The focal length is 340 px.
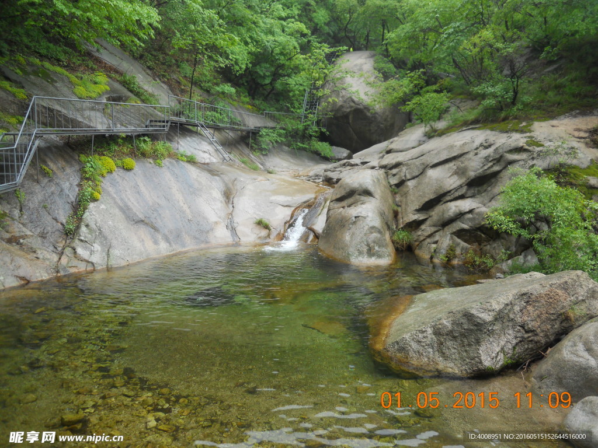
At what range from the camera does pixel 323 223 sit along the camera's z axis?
14594mm

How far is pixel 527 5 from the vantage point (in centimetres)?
1334

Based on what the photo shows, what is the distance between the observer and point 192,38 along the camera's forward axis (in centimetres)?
1811

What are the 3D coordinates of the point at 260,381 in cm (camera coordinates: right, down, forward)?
(-53, 217, 470)

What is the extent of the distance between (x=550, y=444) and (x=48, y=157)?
42.4 feet

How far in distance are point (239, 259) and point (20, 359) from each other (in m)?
6.79

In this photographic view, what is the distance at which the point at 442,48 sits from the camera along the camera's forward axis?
613 inches

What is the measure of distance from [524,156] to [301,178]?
12285 millimetres

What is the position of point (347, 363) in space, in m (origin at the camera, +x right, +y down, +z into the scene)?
(0.76, 2.18, 5.32)

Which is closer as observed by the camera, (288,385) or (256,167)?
(288,385)

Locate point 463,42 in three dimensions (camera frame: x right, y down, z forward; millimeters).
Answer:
(7284, -8032, 15055)

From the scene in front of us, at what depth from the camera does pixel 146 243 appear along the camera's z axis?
36.7 feet

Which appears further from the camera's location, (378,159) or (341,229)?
(378,159)

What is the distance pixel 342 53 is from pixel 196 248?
28128mm

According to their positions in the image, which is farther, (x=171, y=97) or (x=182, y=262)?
(x=171, y=97)

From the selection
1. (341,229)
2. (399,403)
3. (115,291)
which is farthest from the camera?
(341,229)

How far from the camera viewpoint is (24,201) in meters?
9.09

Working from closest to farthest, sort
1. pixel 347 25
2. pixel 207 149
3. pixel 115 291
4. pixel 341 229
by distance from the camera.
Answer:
1. pixel 115 291
2. pixel 341 229
3. pixel 207 149
4. pixel 347 25

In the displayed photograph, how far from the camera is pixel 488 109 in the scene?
1458cm

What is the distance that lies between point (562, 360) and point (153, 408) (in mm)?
5150

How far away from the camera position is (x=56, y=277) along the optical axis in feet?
28.3

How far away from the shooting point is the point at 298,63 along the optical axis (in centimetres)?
2594

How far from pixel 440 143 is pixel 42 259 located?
1470 cm
